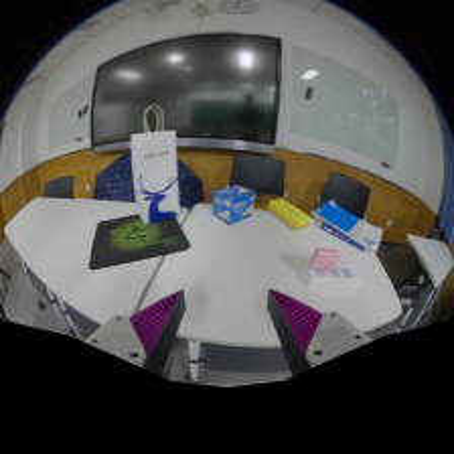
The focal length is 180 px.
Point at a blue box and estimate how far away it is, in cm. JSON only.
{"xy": [234, 203], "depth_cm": 54.1}
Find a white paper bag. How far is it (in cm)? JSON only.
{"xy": [157, 167], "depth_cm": 47.0}
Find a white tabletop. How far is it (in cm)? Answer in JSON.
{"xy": [234, 254], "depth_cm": 46.0}
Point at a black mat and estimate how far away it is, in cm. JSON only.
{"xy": [136, 240], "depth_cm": 45.9}
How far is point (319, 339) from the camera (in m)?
0.07
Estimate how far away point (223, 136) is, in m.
1.34
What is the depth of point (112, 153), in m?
1.47
